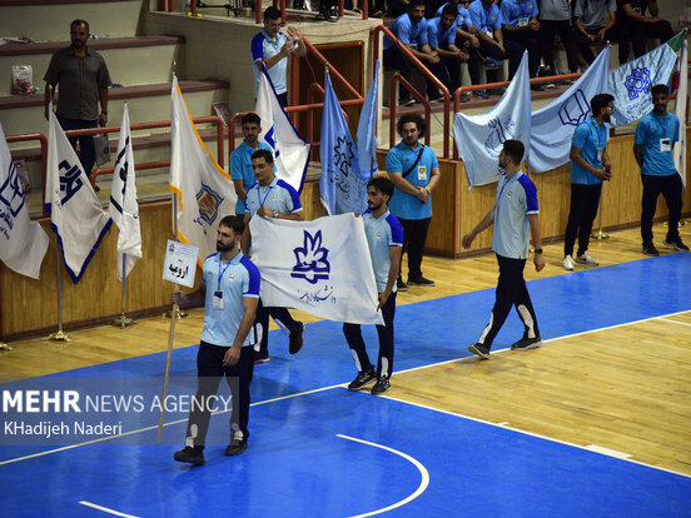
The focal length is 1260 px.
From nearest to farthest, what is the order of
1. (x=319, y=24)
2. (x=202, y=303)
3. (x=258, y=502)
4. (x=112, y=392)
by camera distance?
(x=258, y=502)
(x=112, y=392)
(x=202, y=303)
(x=319, y=24)

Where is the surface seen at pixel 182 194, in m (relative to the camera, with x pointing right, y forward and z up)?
(-1.80, 13.86, 0.71)

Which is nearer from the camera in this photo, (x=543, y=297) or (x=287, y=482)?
(x=287, y=482)

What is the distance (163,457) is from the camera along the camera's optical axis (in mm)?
9879

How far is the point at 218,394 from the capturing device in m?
11.6

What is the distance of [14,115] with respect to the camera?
53.0ft

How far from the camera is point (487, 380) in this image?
470 inches

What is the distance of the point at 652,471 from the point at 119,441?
426 centimetres

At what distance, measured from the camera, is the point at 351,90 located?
17172 millimetres

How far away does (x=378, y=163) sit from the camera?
693 inches

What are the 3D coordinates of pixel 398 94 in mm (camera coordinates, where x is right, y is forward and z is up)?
(918, 21654, 2840)

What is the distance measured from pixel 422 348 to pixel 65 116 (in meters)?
5.19

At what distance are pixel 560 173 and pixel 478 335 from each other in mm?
5409

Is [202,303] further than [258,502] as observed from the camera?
Yes

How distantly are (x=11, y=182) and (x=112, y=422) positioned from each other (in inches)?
133

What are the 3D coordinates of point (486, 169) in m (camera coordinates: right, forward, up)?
(1.93, 17.20, 1.23)

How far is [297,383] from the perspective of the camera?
11861mm

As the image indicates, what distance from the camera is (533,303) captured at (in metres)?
15.0

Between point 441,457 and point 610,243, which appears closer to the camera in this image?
point 441,457

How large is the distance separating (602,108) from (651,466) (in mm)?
7686

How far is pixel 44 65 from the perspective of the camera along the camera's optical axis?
17309 mm

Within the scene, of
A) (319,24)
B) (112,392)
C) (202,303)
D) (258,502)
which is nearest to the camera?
(258,502)

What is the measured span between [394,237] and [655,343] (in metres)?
3.72
